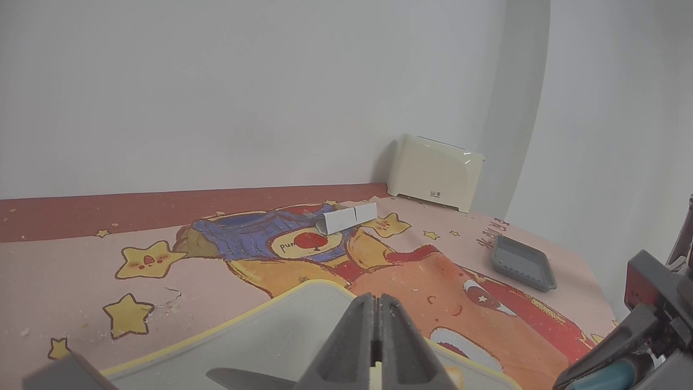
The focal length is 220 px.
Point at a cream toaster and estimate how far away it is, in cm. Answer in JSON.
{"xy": [429, 170], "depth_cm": 53.3}
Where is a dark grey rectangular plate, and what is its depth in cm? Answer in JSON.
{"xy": [516, 260], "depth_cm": 31.8}
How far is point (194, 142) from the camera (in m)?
0.27
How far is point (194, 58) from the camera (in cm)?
22.8
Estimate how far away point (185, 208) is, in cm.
23.5
